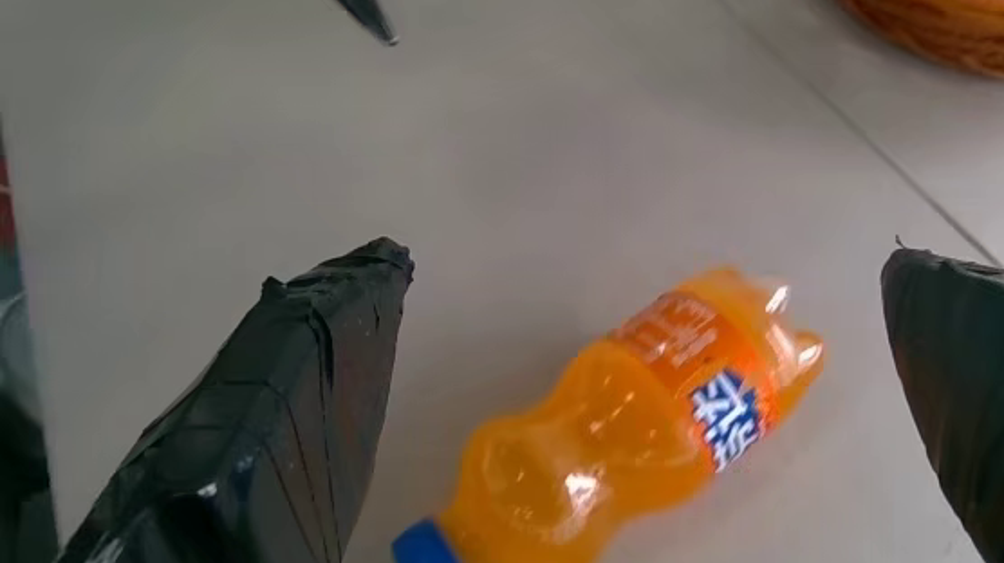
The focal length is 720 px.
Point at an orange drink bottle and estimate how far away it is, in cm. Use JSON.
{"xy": [672, 394], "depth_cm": 21.5}
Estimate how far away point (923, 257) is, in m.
0.096
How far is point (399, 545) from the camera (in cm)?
20.9
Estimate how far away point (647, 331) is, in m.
0.230
